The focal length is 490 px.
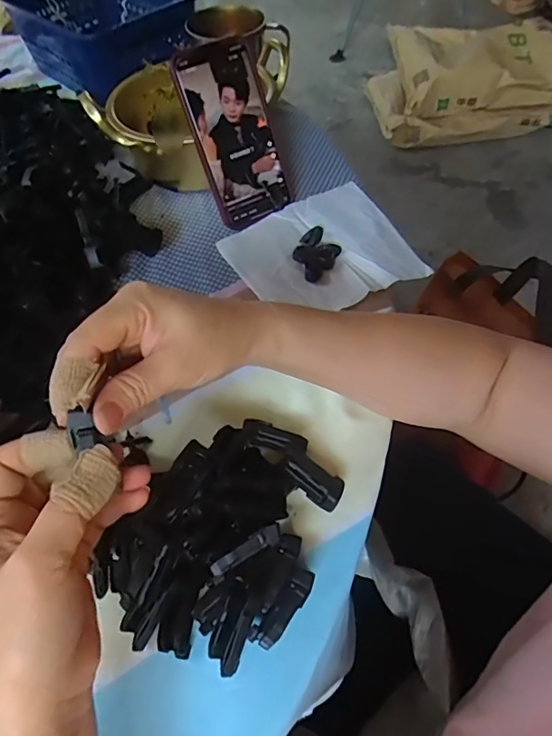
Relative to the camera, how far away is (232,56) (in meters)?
0.431

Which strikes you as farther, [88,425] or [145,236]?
[145,236]

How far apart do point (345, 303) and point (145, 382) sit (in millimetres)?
223

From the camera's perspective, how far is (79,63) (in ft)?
1.985

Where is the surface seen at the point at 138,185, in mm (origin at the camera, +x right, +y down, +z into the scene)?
(-151, -201, 526)

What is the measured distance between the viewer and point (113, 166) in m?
0.537

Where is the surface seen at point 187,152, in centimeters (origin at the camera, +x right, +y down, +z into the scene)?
(-8.5, -20.9, 46.4)

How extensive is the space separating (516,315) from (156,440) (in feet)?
1.944

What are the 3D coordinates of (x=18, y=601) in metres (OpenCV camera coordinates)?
(-0.098, 0.088, 0.191)

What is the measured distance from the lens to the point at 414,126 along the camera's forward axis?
1779 millimetres

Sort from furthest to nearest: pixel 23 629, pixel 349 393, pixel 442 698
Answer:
pixel 442 698, pixel 349 393, pixel 23 629

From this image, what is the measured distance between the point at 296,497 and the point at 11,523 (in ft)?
0.575

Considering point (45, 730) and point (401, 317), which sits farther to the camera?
point (401, 317)

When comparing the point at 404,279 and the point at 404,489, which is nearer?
the point at 404,279

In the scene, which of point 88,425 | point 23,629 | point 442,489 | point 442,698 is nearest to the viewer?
point 23,629

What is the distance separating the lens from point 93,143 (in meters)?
0.561

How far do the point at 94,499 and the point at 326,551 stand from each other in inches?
6.44

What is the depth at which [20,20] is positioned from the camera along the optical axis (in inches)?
25.00

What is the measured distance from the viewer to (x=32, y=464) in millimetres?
231

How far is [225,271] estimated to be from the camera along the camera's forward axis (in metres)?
0.450

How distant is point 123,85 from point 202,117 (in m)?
0.180

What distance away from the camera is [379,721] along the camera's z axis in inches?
25.04

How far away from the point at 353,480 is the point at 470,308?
19.50 inches
